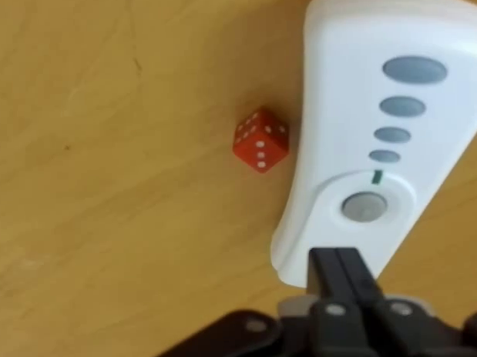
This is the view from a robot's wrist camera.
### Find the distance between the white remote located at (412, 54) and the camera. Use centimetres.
Estimated at 15.4 cm.

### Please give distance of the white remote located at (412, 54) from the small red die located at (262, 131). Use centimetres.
Close to 6.1 cm.

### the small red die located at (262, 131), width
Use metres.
It's about 0.020 m across.

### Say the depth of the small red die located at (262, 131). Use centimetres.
Estimated at 20.0 cm.

